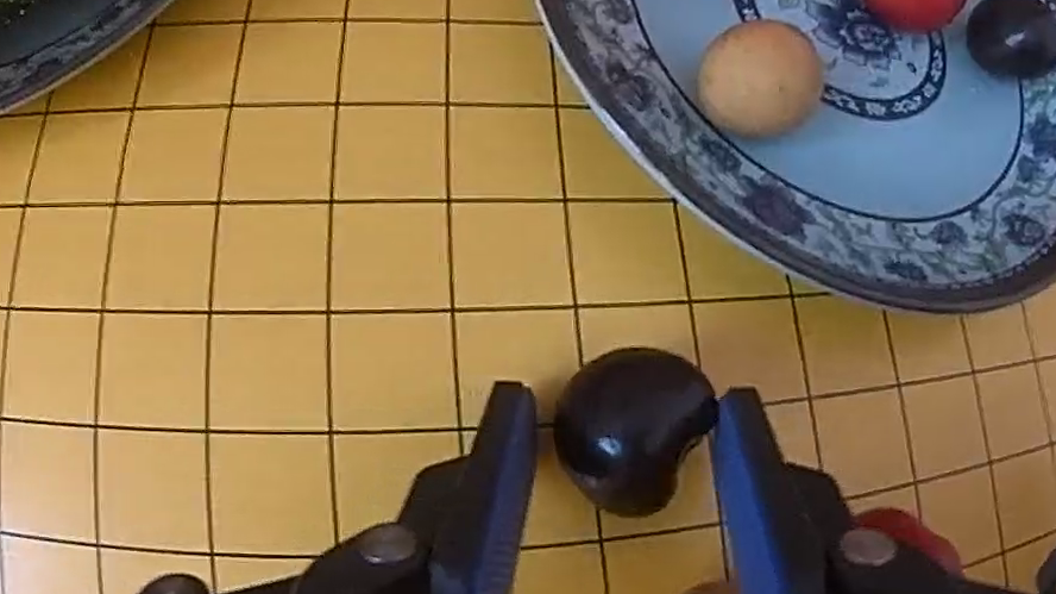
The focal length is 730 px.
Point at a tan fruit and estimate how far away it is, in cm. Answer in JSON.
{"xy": [759, 76], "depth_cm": 14.3}
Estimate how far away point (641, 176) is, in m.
0.16
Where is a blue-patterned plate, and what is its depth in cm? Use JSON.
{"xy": [1042, 169], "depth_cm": 17.8}
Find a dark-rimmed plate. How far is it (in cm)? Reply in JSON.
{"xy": [55, 50], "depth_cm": 12.2}
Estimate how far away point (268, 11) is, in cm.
14.9
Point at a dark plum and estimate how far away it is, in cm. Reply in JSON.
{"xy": [1014, 35], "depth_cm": 17.6}
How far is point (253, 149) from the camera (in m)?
0.14
